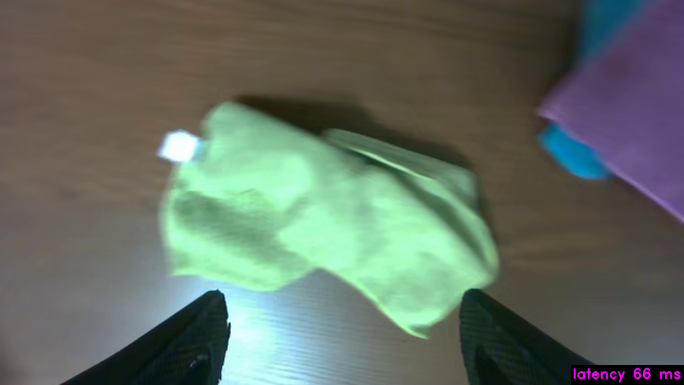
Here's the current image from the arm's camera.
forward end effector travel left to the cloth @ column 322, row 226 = 7.3 inches
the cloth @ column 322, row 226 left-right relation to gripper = Left
